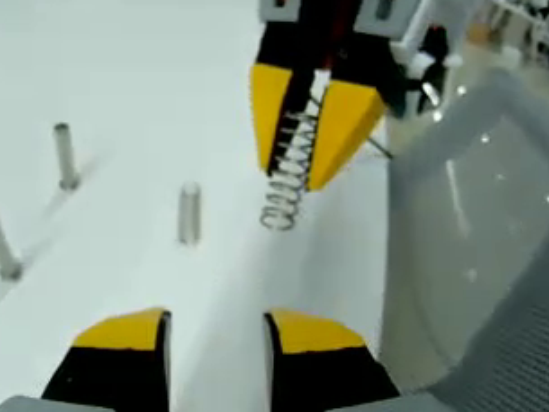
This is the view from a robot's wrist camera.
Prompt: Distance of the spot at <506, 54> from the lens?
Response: About 384.0 centimetres.

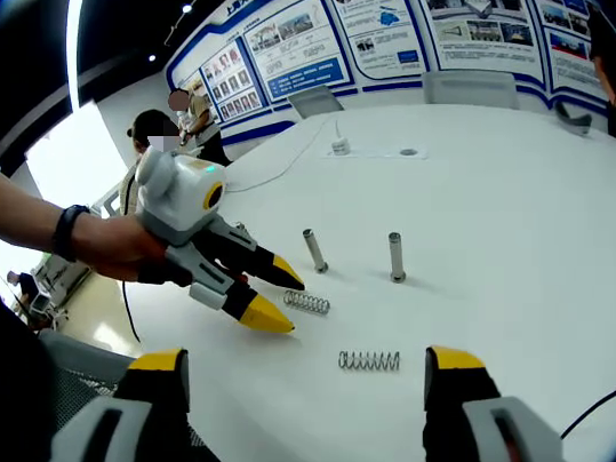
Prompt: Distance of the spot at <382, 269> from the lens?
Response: About 26.0 centimetres.

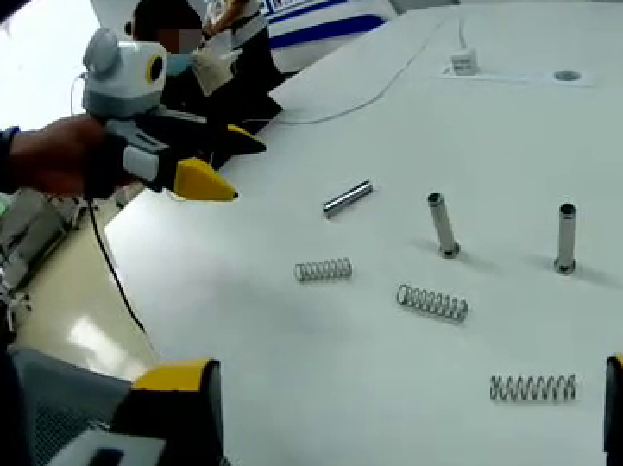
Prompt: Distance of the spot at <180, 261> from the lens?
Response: About 45.9 centimetres.

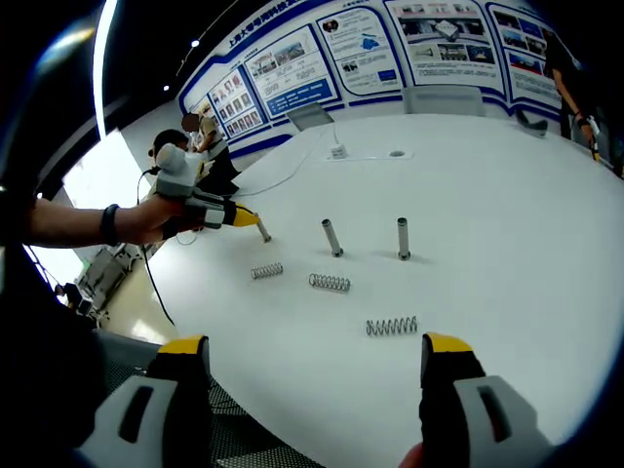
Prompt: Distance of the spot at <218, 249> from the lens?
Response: About 42.5 centimetres.

